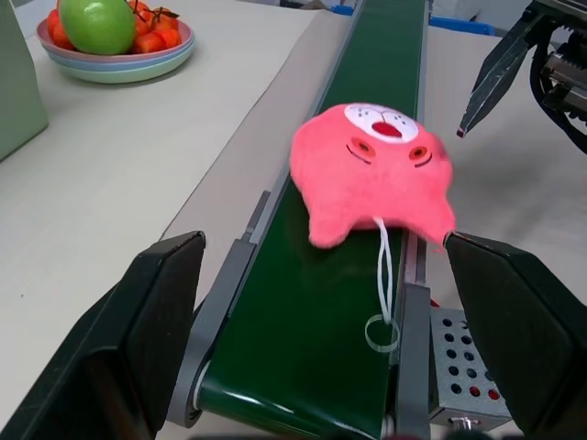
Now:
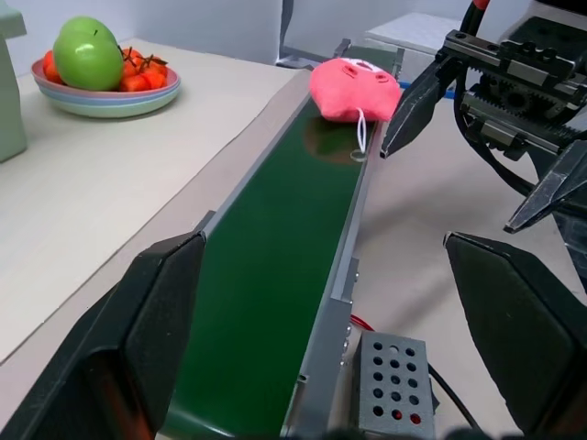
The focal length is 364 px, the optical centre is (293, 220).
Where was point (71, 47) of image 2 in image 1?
[80, 7]
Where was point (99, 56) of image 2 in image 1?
[110, 15]
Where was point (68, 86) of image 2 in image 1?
[80, 52]
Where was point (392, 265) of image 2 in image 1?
hidden
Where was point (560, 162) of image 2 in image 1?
out of view
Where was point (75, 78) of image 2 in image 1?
[86, 42]
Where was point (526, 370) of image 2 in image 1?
on the gripper
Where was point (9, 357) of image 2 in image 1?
hidden
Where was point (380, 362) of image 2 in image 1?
[451, 339]
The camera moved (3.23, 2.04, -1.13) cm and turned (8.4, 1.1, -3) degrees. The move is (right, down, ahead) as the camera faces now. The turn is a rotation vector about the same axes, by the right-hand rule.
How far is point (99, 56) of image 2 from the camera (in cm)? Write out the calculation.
Same point in image 1: (110, 15)
Lens distortion: small
With the camera's turn undone = (110, 15) rotated by (-8.4, -1.1, 3) degrees = (123, 70)
Shift in x = 123 − 99 = 24 px
Pixels from centre = 123 − 293 = -170 px
Depth = (focal length × move right − pixels from centre × move ahead) ÷ shift = (364 × 3.23 − (-170) × (-1.13)) ÷ 24 = (1175.72 − 192.1) ÷ 24 = 983.62 ÷ 24 = 41.0 cm
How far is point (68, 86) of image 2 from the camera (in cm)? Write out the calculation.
Same point in image 1: (80, 52)
Lens distortion: small
With the camera's turn undone = (80, 52) rotated by (-8.4, -1.1, 3) degrees = (90, 101)
Shift in x = 90 − 68 = 22 px
Pixels from centre = 90 − 293 = -203 px
Depth = (focal length × move right − pixels from centre × move ahead) ÷ shift = (364 × 3.23 − (-203) × (-1.13)) ÷ 22 = (1175.72 − 229.39) ÷ 22 = 946.33 ÷ 22 = 43.0 cm
